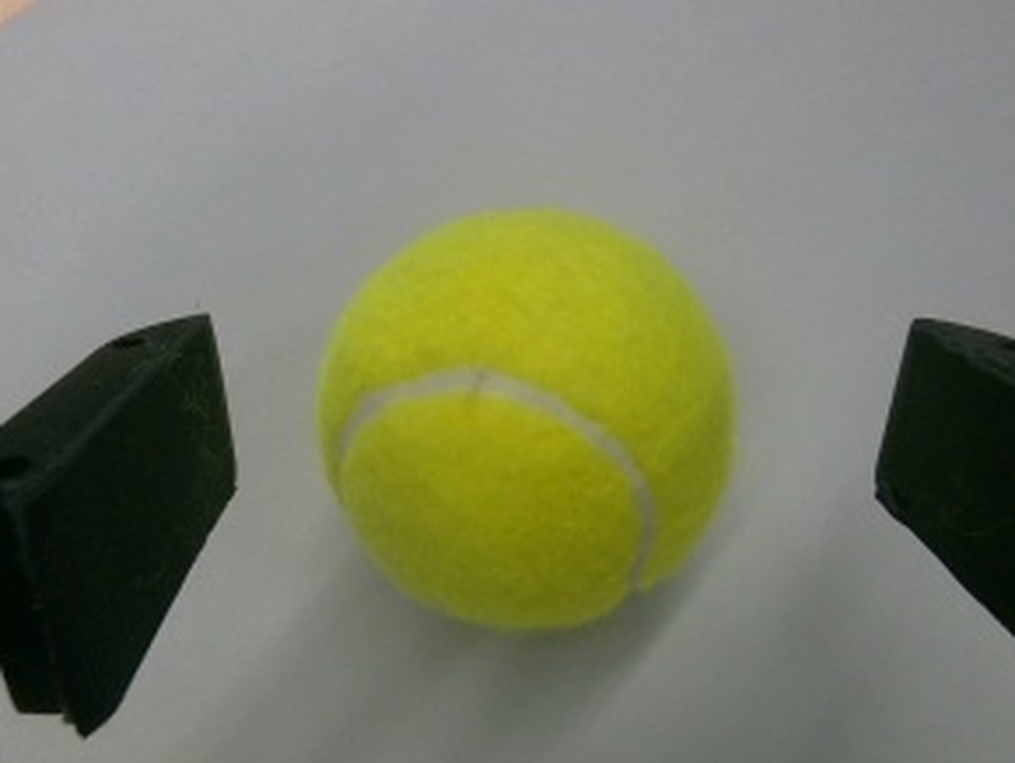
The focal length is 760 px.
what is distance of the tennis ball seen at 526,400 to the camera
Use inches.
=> 3.8 in
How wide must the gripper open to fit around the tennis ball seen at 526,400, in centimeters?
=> 5.8 cm
